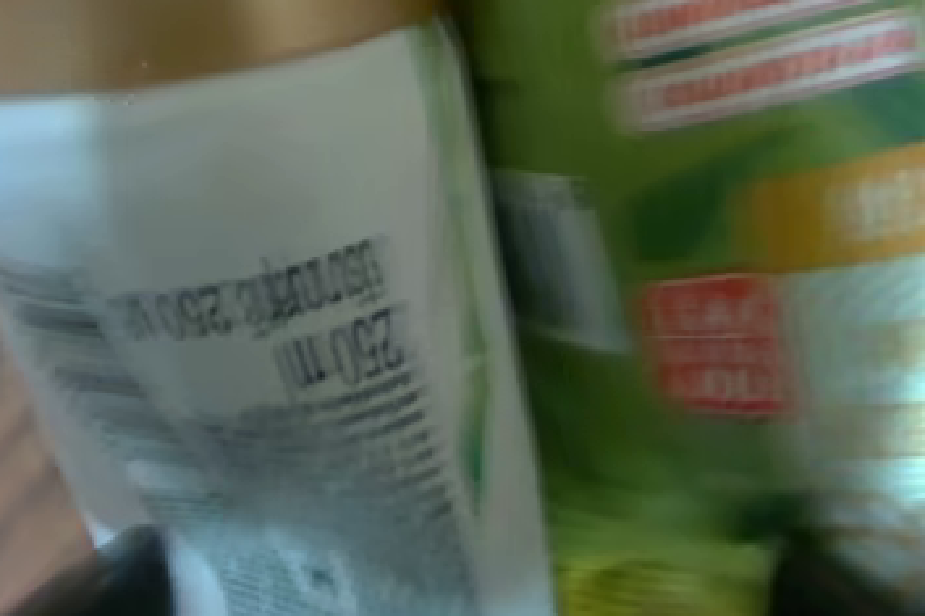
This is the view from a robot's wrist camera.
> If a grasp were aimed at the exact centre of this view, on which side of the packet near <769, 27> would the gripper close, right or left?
Left.
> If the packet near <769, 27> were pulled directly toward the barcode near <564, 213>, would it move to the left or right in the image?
Left.
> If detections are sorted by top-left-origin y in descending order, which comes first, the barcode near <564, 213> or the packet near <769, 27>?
The barcode.
